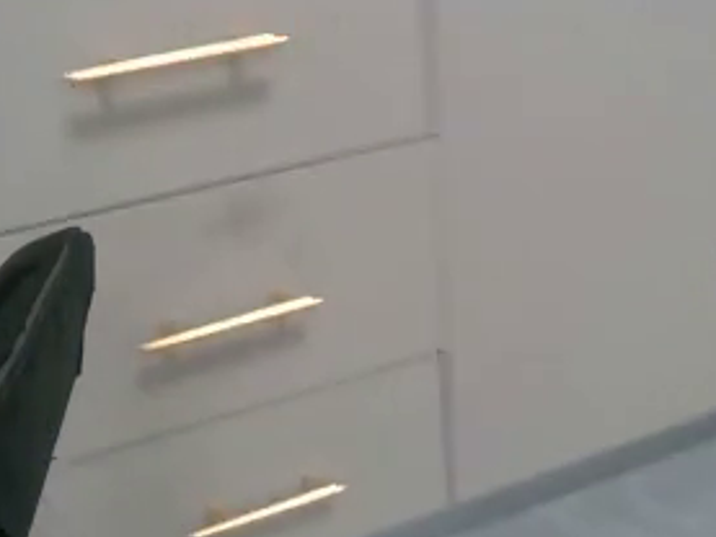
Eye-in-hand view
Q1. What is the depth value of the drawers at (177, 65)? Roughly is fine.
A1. Roughly 0.60 metres.

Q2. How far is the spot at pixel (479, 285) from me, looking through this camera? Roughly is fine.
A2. Roughly 0.78 metres.

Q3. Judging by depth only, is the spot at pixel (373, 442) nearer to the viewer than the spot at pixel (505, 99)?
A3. No.

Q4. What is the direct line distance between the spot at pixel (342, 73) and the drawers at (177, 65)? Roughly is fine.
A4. Roughly 0.13 metres.

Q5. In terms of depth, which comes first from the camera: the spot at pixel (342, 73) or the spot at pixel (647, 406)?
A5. The spot at pixel (342, 73).

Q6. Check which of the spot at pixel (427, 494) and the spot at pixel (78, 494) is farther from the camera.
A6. The spot at pixel (427, 494).

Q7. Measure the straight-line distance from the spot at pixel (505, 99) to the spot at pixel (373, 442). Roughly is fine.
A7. Roughly 0.35 metres.

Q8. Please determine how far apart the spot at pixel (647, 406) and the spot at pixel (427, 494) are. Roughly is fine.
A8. Roughly 0.28 metres.

